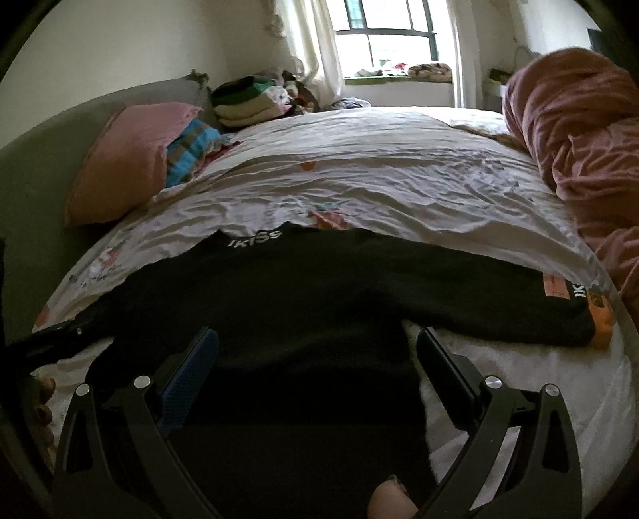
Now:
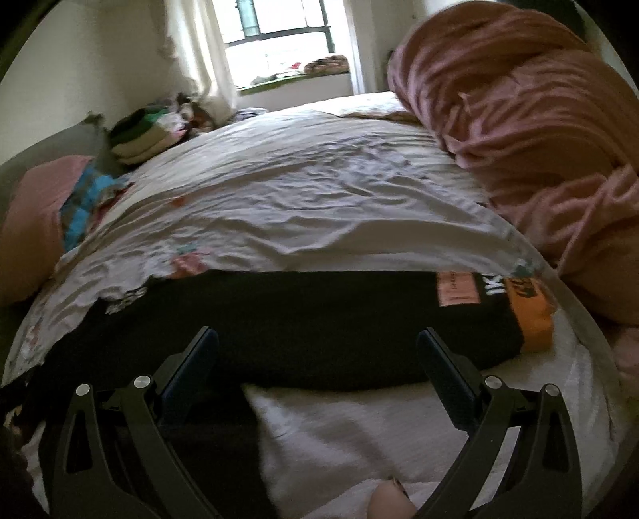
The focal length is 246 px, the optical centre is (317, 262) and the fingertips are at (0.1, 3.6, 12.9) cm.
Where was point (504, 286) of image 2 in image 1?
[585, 293]
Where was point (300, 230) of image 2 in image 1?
[441, 215]
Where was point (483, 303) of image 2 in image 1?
[571, 300]
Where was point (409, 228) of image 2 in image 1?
[525, 235]
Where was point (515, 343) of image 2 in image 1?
[586, 337]
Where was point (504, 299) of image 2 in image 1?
[584, 302]
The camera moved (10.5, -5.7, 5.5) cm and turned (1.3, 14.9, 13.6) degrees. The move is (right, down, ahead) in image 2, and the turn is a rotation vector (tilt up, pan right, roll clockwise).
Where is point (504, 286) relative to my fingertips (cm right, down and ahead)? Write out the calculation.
In image 1: (585, 293)
Lens distortion: too large to triangulate
Depth by eye ≈ 20.0 cm
Right of the camera ≈ 19.4 cm
Down from the camera ≈ 2.5 cm
Offset = (right, down, depth) - fingertips = (19.4, 2.5, 20.0) - (0.1, 3.6, 12.9) = (19.3, -1.1, 7.1) cm
Would closing now pinch that exact spot? no
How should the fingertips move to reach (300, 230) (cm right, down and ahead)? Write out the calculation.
In image 1: (441, 215)
Lens distortion: too large to triangulate
Depth by eye ≈ 34.7 cm
Right of the camera = (x - centre x) * depth / focal length = (300 - 317) * 34.7 / 246 = -2.4 cm
Down from the camera = (y - centre y) * depth / focal length = (230 - 262) * 34.7 / 246 = -4.5 cm
Offset = (right, down, depth) - fingertips = (-2.4, -4.5, 34.7) - (0.1, 3.6, 12.9) = (-2.5, -8.1, 21.8) cm
Would closing now pinch that exact spot? no
